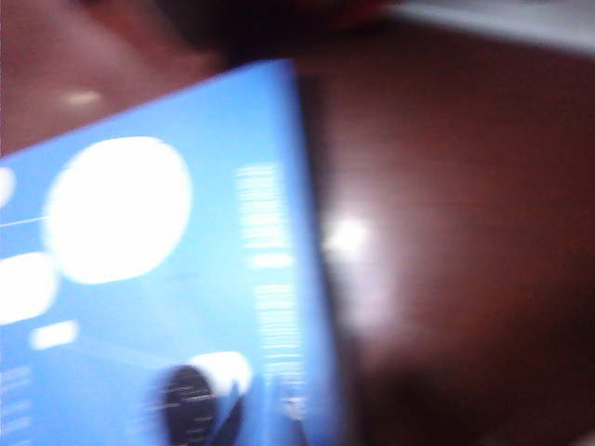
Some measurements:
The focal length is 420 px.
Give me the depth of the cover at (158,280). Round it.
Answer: 17 cm.
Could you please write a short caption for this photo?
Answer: A blurry close-up of a printed item with pale rounded shapes, lying on a dark reddish-brown surface.
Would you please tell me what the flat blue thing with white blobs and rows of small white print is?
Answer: It looks like a blue book or booklet, though the blur makes it hard to be certain.
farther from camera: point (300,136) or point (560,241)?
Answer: Point (300,136).
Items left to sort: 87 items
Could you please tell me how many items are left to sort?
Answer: 87 items
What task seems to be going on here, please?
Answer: The task isn't clear from this blurry photo, though the camera seems to be close to a flat printed item on a surface.
